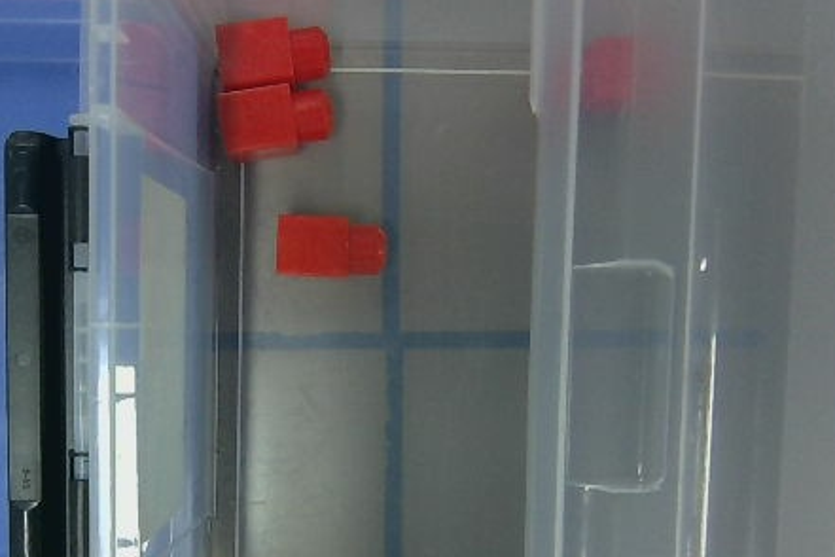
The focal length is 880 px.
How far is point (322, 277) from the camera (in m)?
0.454
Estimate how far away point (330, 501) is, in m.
0.499
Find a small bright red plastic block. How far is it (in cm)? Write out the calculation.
Location: (260, 53)
Edges: (217, 57), (329, 47)
Span in the image = √((329 - 217)² + (57 - 47)²) = 112 px
Physical span ≈ 5.7 cm
Distance = focal length × physical span / span in the image = 880 × 5.7 / 112 = 44.8 cm
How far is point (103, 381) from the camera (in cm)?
32.4
